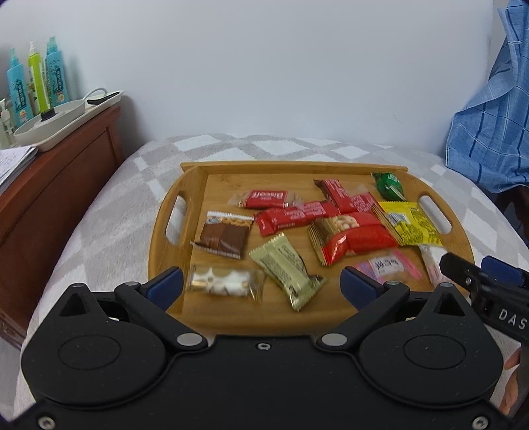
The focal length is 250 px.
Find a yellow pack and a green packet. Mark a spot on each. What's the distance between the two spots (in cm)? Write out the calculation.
Yellow pack: pixel (406, 223), depth ≈ 26.3 cm
Green packet: pixel (278, 257), depth ≈ 23.0 cm
Gap across the image ≈ 16.2 cm
Depth gap = 26.3 − 23.0 = 3.3 cm
Total distance = √(gap across the image² + depth gap²) = √(16.2² + 3.3²) = 16.5 cm
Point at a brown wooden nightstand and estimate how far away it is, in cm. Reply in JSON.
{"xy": [74, 176], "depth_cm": 33.0}
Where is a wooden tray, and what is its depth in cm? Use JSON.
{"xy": [206, 185], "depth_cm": 34.0}
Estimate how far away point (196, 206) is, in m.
0.30
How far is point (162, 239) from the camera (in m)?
0.22
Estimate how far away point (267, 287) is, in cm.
21.6
